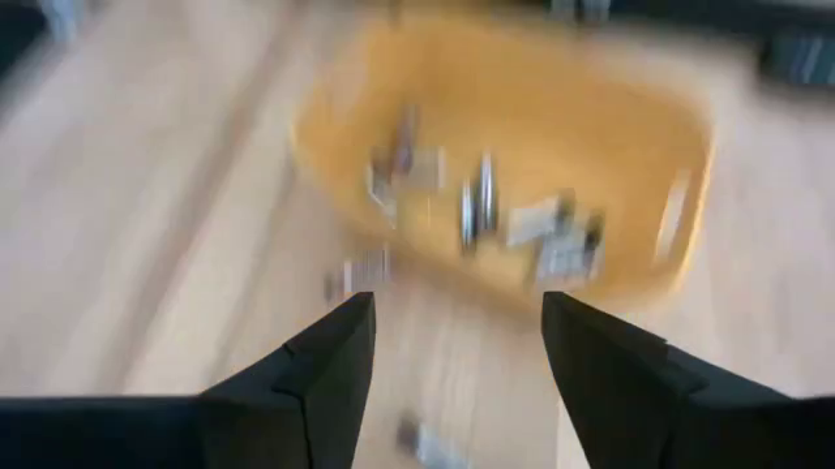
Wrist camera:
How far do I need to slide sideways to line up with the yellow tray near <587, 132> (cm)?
Right: 10.1 centimeters.
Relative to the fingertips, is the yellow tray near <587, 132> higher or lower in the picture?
Higher.
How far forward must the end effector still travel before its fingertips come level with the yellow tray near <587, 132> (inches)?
7.7 inches.
